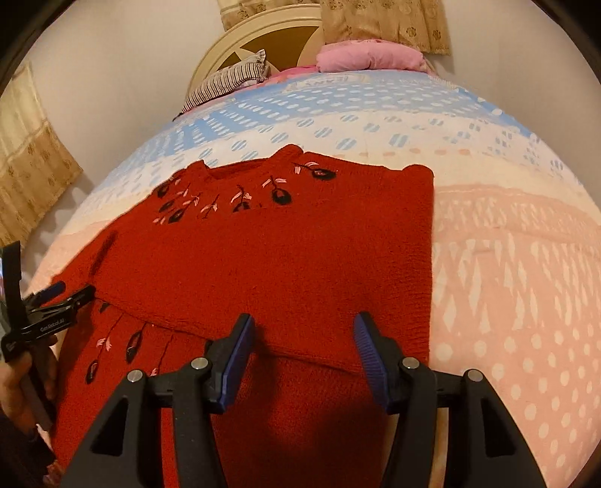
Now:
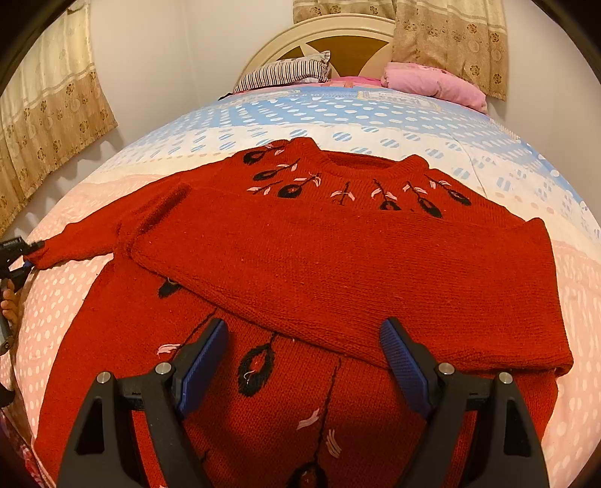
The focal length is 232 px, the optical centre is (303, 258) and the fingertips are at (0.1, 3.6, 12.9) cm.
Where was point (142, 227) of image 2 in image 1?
[92, 269]
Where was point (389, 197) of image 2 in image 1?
[245, 198]
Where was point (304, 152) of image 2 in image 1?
[194, 176]
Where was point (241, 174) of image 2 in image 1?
[153, 208]
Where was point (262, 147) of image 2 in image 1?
[168, 180]
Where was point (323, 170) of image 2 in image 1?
[204, 188]
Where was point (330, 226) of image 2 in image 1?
[185, 240]
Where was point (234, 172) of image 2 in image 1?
[149, 208]
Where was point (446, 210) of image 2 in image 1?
[300, 193]
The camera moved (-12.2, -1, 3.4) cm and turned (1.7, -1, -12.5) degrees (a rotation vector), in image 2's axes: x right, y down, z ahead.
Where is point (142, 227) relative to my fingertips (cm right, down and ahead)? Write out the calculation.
In image 1: (92, 269)
Lens distortion: too large to triangulate
Depth ≈ 18.4 cm
Right of the camera ≈ -15.7 cm
Down from the camera ≈ -3.0 cm
From the fingertips = (right, down, depth) − fingertips = (-15.7, -3.0, 18.4) − (0.1, 3.6, 12.9) = (-15.8, -6.6, 5.5) cm
Is that point where the fingertips would close? no
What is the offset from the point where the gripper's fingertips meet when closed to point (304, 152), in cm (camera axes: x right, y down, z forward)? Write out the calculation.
In image 1: (194, 176)
Lens distortion: too large to triangulate
Depth ≈ 25.6 cm
Right of the camera ≈ 0.2 cm
Down from the camera ≈ -12.7 cm
From the fingertips = (right, down, depth) − fingertips = (0.2, -12.7, 25.6) − (0.1, 3.6, 12.9) = (0.1, -16.3, 12.7) cm
Is that point where the fingertips would close? no
